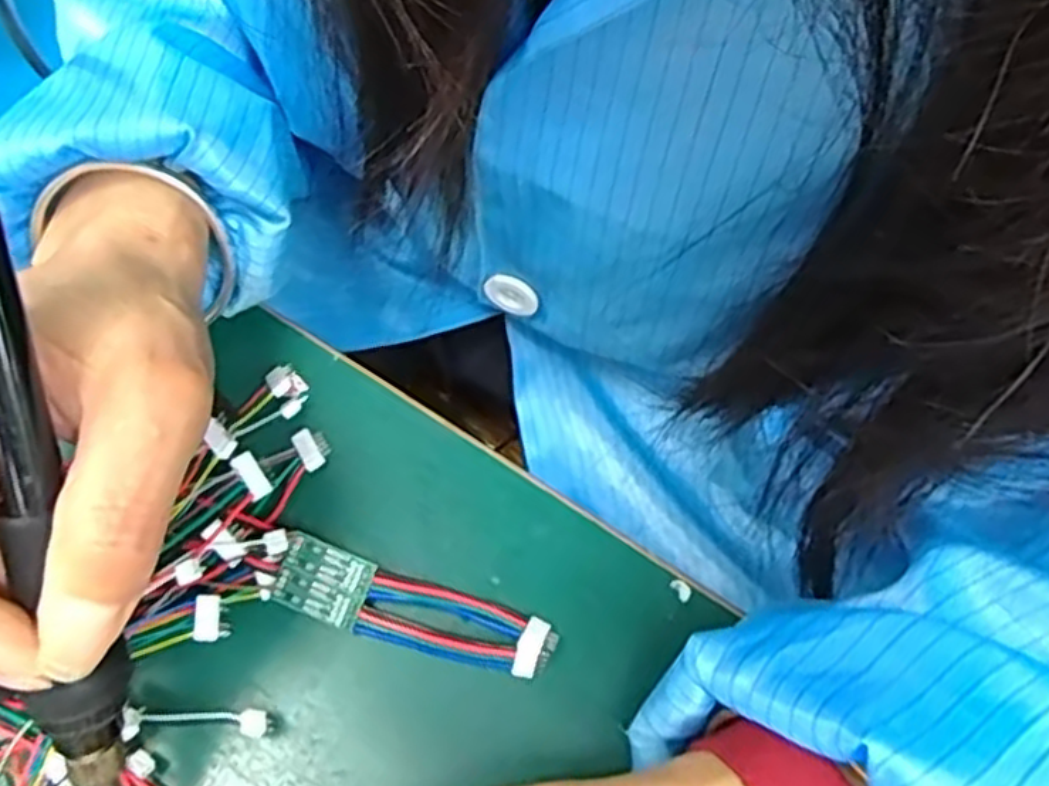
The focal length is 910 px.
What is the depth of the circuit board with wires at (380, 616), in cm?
25.7
